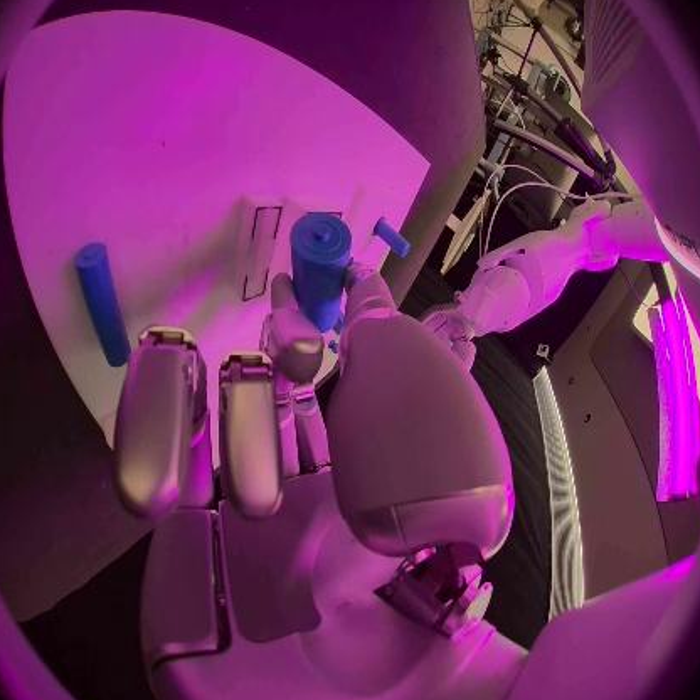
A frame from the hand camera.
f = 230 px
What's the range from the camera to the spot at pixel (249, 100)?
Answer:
about 72 millimetres
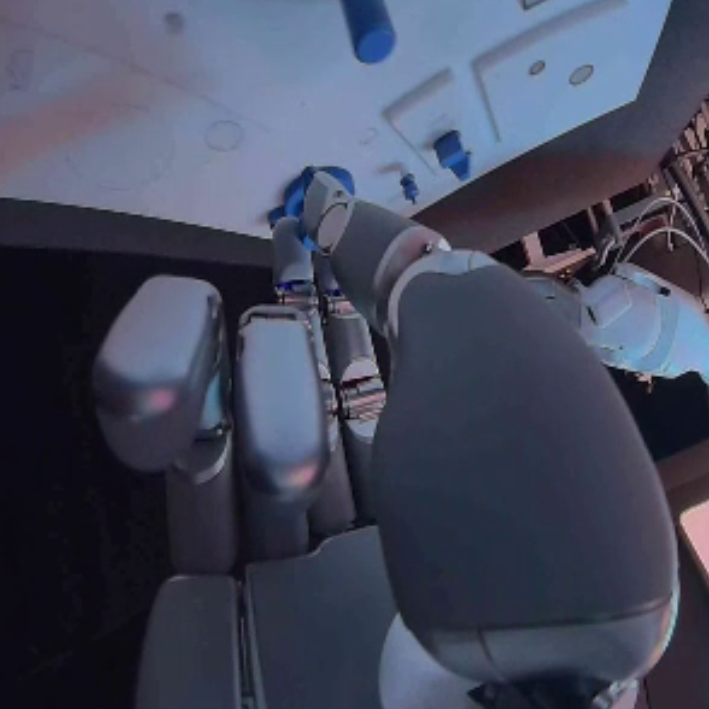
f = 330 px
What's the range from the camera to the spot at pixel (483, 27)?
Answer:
about 138 millimetres
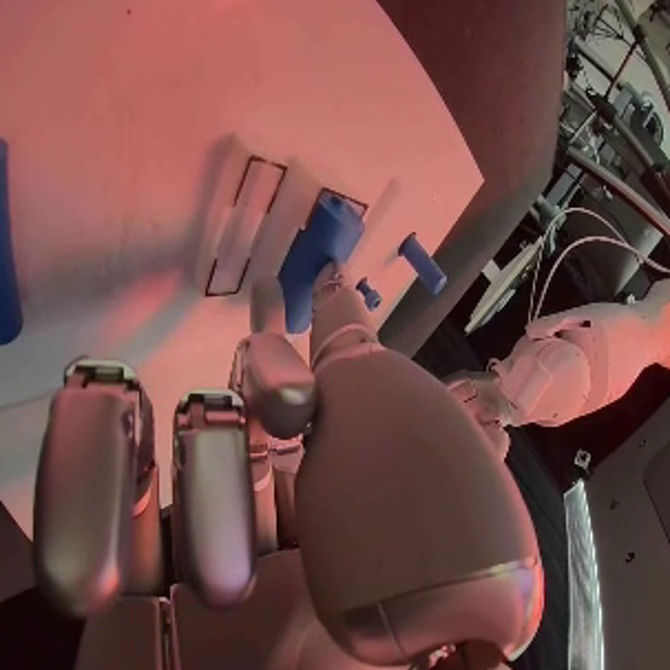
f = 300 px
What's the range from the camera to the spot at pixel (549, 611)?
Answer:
about 1265 millimetres
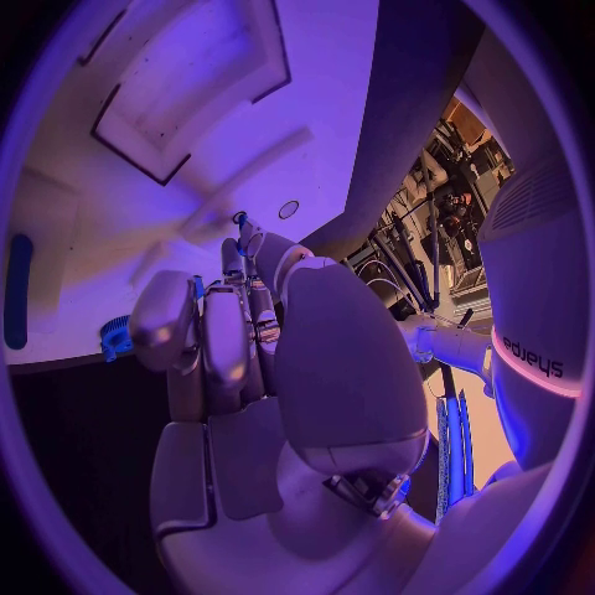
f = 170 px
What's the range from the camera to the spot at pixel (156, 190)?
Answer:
about 68 millimetres
